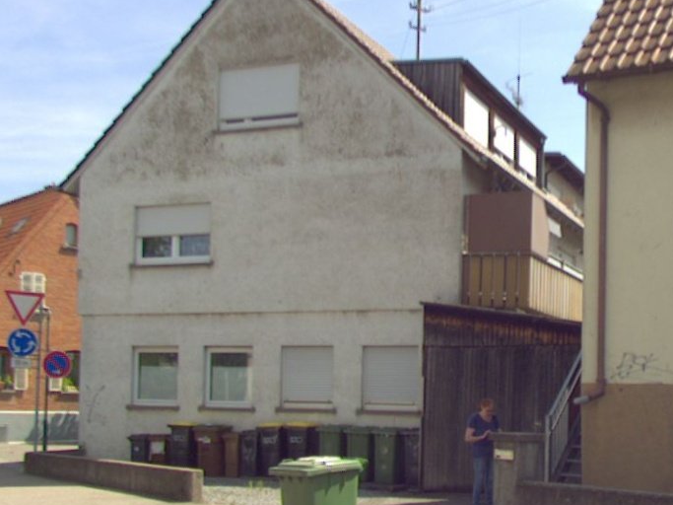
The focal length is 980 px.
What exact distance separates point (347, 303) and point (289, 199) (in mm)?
2527

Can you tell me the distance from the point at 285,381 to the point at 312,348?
0.95 meters

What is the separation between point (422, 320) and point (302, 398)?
10.2ft

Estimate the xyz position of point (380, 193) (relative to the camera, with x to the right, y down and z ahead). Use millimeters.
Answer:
(930, -1118, 20028)

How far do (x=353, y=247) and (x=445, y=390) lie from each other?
4096mm

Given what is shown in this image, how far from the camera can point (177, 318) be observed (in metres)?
21.9

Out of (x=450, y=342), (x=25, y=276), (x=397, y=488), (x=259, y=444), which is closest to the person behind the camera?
(x=450, y=342)

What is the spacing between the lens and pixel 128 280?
2255 centimetres

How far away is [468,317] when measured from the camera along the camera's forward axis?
1896cm

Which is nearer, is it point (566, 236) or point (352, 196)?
point (352, 196)

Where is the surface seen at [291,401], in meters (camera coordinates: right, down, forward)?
(-0.91, 3.01, 20.47)

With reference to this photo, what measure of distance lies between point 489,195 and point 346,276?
3498mm

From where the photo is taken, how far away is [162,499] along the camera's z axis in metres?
15.7

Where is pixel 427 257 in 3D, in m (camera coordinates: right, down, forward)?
(1.80, 0.11, 19.31)

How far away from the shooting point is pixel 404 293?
19432mm

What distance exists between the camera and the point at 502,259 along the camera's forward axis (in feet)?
61.5

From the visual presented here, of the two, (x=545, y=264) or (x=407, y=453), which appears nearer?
(x=407, y=453)

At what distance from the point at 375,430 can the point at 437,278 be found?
10.4 feet

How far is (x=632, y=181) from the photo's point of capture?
36.3 ft

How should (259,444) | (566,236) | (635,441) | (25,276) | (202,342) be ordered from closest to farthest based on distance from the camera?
1. (635,441)
2. (259,444)
3. (202,342)
4. (566,236)
5. (25,276)

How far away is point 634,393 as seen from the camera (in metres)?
10.6

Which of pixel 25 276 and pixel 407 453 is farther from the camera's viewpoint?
pixel 25 276

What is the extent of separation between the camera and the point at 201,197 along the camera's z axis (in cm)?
2203
